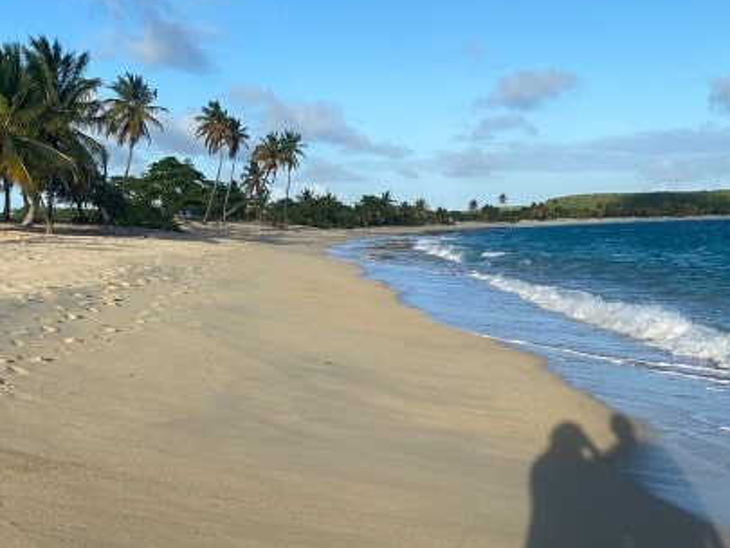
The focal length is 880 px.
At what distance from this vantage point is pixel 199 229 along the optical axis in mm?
60305

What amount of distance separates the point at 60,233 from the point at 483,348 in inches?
1085

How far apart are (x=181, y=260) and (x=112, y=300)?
13946 millimetres

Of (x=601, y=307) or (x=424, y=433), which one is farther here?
(x=601, y=307)

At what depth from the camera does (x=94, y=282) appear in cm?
1624

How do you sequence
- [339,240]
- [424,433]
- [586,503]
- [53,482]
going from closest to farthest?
[53,482], [586,503], [424,433], [339,240]

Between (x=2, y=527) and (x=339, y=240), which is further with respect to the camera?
(x=339, y=240)

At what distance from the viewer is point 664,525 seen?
17.5ft

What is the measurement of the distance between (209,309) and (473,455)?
26.0 feet

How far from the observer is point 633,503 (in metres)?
5.72

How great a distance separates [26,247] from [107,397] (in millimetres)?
21110

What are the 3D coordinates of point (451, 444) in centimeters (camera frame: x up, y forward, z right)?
(-135, 692, 68)

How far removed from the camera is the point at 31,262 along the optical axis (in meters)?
20.2

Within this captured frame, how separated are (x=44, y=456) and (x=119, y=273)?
14671mm

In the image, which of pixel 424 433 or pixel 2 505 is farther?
pixel 424 433

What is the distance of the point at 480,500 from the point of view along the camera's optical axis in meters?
5.47

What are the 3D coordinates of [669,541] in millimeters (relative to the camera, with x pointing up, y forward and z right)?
(-1546, 5057, 1754)

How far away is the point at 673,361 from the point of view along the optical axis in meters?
12.8

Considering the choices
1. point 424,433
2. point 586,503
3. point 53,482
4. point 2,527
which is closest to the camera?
point 2,527

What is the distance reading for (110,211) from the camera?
46269mm

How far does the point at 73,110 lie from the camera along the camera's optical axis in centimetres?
3728

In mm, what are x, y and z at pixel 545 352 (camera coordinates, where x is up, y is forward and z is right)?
(-1168, 13079, 2640)

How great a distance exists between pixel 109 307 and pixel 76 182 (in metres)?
26.9
